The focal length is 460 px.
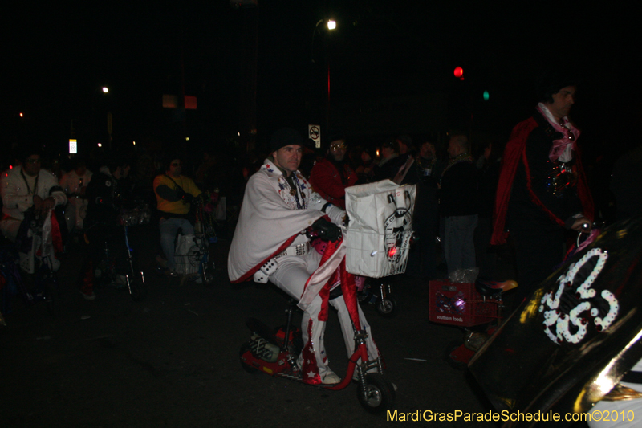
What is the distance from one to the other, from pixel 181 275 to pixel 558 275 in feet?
21.6

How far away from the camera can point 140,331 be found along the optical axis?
5.42 meters

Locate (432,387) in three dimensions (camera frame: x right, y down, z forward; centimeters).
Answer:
(95, 148, 391)

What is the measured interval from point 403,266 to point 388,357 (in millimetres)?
1789

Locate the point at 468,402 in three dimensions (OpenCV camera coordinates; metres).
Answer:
(1.17, 1.50, 3.66)

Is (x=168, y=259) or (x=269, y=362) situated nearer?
(x=269, y=362)

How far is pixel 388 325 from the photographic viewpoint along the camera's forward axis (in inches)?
217

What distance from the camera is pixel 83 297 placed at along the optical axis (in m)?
6.80

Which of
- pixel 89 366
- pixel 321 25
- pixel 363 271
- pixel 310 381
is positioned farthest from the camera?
pixel 321 25

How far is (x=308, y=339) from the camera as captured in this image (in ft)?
11.8

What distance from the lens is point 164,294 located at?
7.04m

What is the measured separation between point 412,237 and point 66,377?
3391 millimetres

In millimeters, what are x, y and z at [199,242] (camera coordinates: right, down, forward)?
(-1990, 473, 7516)

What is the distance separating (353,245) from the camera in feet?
9.91

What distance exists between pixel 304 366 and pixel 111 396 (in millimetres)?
1668

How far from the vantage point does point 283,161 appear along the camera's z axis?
3941 mm

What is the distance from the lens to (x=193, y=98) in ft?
51.6

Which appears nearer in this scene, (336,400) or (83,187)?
(336,400)

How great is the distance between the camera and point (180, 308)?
6.31 meters

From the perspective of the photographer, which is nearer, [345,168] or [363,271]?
[363,271]

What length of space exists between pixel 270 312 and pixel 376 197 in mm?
3632

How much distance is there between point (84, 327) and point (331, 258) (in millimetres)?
3790

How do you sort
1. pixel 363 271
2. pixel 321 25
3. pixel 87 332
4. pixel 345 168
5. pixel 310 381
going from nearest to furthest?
pixel 363 271 < pixel 310 381 < pixel 87 332 < pixel 345 168 < pixel 321 25
